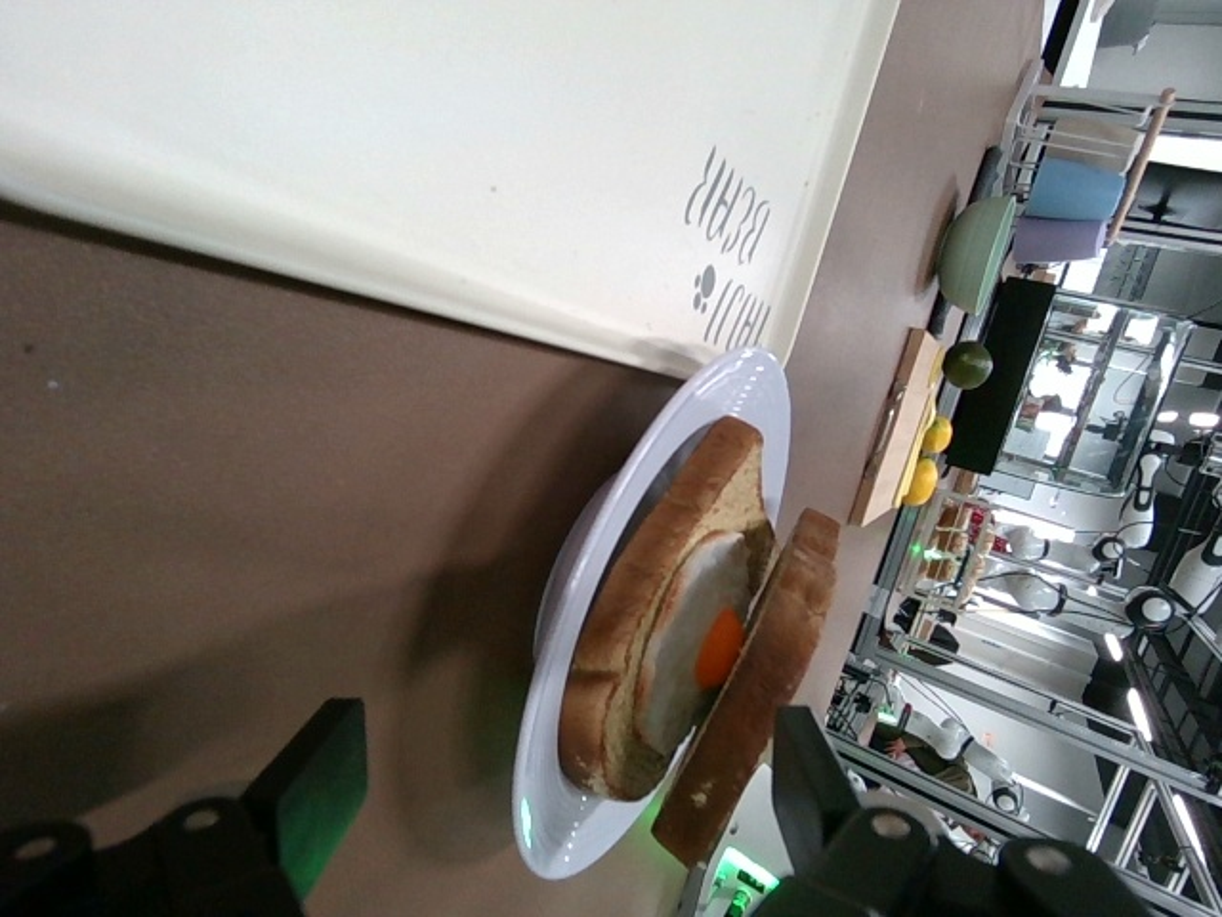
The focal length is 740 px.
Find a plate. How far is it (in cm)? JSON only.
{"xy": [566, 826], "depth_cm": 26.8}
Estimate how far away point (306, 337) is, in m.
0.15
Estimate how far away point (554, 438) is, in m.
0.24
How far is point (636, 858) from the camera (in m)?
0.49
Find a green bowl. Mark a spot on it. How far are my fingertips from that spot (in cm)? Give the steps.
Where the fingertips would meet: pixel (570, 746), depth ≈ 16.4 cm
Green bowl: pixel (974, 247), depth ≈ 79.9 cm
Ahead = object depth − fingertip depth = 79.9 − 16.4 = 63.5 cm
Right of the fingertips ≈ 39.9 cm
Down from the fingertips ≈ -30.1 cm
Straight-line distance = √(ahead² + right² + down²) = √(63.5² + 39.9² + (-30.1)²) = 80.8 cm
